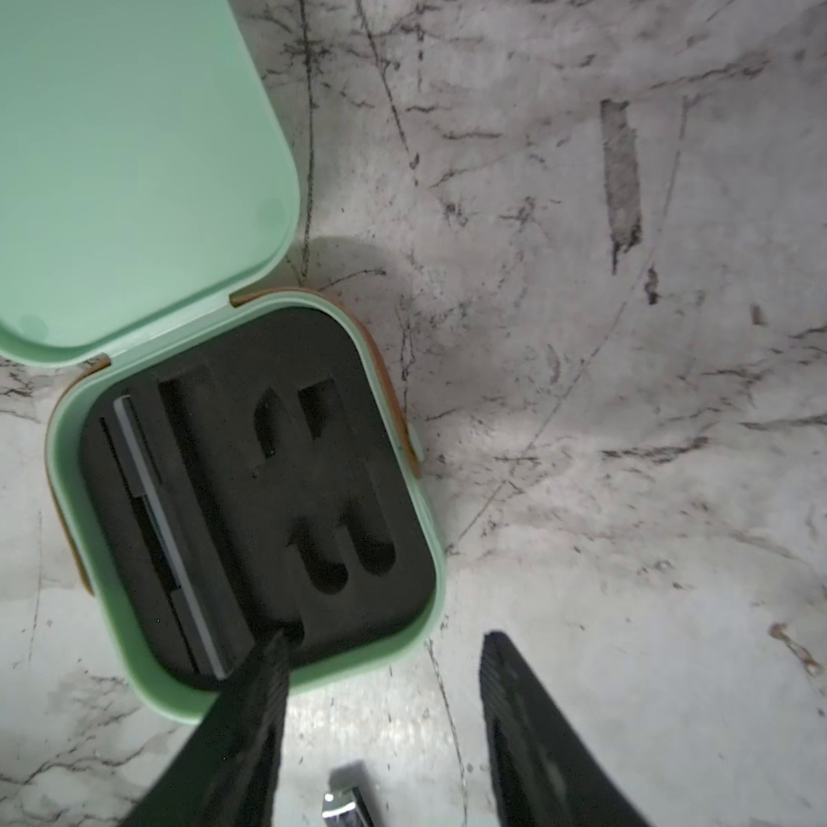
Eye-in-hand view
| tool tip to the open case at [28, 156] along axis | 5.9 cm |
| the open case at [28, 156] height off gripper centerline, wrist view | 8.7 cm up |
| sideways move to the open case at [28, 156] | 8.6 cm to the left |
